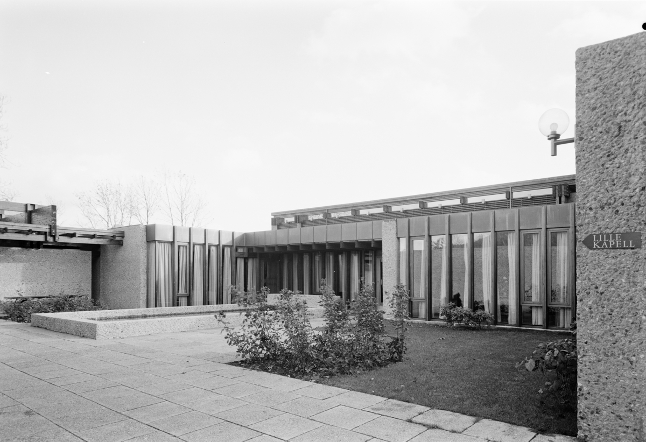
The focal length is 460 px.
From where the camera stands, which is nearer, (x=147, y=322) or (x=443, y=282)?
(x=147, y=322)

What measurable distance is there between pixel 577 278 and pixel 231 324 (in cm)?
1147

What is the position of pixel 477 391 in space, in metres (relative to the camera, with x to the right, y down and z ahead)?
(2.17, 2.40, 6.51)

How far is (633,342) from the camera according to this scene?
168 inches

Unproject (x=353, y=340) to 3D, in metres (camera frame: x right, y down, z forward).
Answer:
(0.55, 2.18, 8.41)

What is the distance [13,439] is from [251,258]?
1875cm

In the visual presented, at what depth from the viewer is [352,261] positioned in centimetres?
2097

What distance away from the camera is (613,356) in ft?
14.4

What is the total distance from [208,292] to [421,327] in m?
11.1

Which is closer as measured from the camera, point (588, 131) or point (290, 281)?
point (588, 131)

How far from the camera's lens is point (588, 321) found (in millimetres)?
4551

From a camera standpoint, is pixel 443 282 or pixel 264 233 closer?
pixel 443 282

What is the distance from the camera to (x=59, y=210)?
1481 inches

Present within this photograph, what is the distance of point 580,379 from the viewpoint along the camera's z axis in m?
4.60

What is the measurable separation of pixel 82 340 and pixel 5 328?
12.9ft

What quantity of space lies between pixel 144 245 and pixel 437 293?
12.3 metres

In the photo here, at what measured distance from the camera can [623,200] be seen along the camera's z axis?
175 inches

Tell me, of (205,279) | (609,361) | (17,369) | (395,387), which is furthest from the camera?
(205,279)

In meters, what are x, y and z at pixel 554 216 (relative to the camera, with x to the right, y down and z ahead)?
(6.59, -0.12, 13.13)

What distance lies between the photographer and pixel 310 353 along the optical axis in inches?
316

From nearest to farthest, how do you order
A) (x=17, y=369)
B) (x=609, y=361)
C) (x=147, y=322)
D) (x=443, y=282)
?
1. (x=609, y=361)
2. (x=17, y=369)
3. (x=147, y=322)
4. (x=443, y=282)

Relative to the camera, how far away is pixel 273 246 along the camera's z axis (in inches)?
866

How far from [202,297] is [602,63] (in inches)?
753
